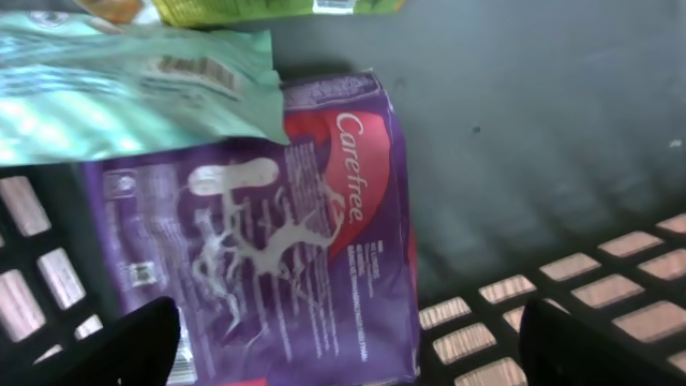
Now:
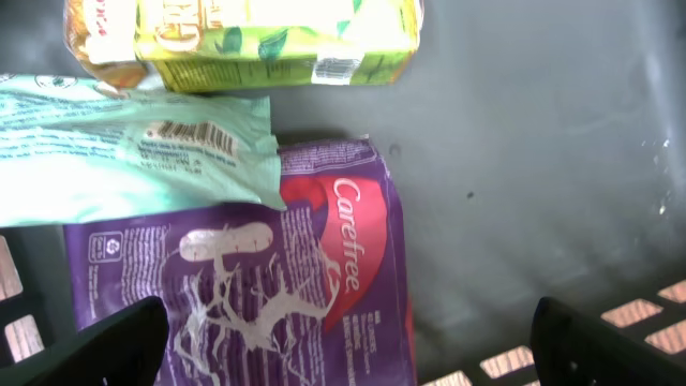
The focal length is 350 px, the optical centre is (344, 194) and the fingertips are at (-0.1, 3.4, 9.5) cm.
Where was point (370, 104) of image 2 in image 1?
[373, 34]
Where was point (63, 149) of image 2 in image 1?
[65, 86]
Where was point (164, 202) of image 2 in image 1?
[169, 138]
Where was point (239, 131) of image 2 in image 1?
[240, 66]
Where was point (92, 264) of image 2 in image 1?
[109, 200]
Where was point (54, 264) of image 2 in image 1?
[74, 199]
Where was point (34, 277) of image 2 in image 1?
[58, 213]
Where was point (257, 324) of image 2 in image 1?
[266, 252]
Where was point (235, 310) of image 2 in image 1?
[245, 240]
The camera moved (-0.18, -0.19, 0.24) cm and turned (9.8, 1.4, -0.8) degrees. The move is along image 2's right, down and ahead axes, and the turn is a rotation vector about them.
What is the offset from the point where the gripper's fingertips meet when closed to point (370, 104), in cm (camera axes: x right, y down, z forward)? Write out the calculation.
Match in image 1: (373, 34)
Lens distortion: small
Corrected for the turn = (373, 34) rotated by (-9.8, -1.4, 0.8) degrees = (365, 102)
Disparity in x = 365 - 370 = -5 px, too small to triangulate
Depth by eye ~ 18.7 cm
Right of the camera = (x - centre x) * depth / focal length = (370 - 344) * 18.7 / 350 = 1.4 cm
Down from the camera = (y - centre y) * depth / focal length = (104 - 194) * 18.7 / 350 = -4.8 cm
Offset = (right, down, depth) - fingertips = (1.4, -4.8, 18.7) - (-0.1, 3.4, 9.5) = (1.5, -8.2, 9.2) cm
Is that point where the fingertips would close? no
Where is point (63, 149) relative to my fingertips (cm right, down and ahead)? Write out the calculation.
Match in image 1: (65, 86)
Lens distortion: small
Corrected for the turn = (65, 86) rotated by (-9.8, -1.4, 0.8) degrees = (63, 144)
Disparity in y = 144 - 149 = -5 px, too small to triangulate
Depth by eye ~ 10.0 cm
Right of the camera ~ -8.2 cm
Down from the camera ~ -1.3 cm
Offset = (right, down, depth) - fingertips = (-8.2, -1.3, 10.0) - (-0.1, 3.4, 9.5) = (-8.1, -4.7, 0.5) cm
Is that point where the fingertips would close? no
